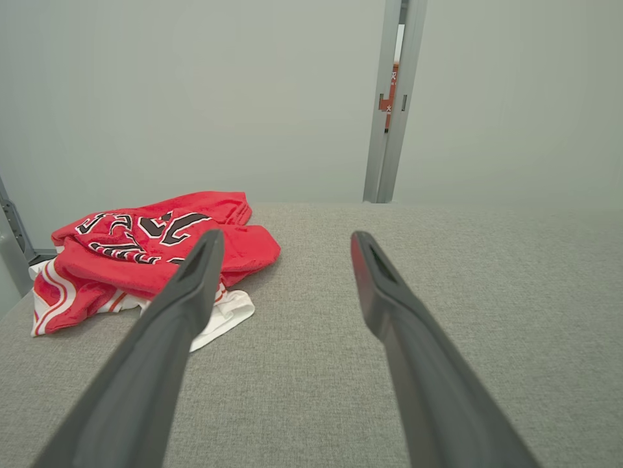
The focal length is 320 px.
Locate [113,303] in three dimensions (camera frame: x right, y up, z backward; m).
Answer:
(-0.179, -0.064, -0.269)

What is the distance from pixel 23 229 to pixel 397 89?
106.4 cm

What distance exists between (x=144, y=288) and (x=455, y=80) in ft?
2.43

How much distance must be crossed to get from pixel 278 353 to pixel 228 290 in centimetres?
8.5

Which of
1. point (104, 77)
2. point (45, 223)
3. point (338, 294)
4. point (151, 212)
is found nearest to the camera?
point (338, 294)

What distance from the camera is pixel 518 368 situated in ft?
0.82

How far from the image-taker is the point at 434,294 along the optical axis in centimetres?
31.4

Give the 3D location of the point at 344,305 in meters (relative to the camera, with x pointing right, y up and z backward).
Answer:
(0.030, -0.064, -0.295)

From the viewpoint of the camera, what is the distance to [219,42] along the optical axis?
0.63m

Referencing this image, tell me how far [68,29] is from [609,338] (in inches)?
38.21

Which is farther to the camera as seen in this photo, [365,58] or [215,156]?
[215,156]

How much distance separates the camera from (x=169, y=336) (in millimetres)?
67

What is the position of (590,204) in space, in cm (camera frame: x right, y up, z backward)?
(72.2, 7.7, -86.9)

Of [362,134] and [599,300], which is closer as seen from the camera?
[599,300]

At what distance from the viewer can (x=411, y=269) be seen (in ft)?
1.13

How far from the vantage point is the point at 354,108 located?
0.72 m

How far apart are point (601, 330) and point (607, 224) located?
277 millimetres

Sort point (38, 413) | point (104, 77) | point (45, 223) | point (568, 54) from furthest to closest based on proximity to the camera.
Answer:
1. point (45, 223)
2. point (568, 54)
3. point (104, 77)
4. point (38, 413)

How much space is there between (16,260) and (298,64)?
0.76 metres

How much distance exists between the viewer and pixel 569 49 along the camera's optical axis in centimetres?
68.5

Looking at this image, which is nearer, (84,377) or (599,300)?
(84,377)

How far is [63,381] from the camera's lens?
0.711 feet

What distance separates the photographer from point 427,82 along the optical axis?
2.299 feet
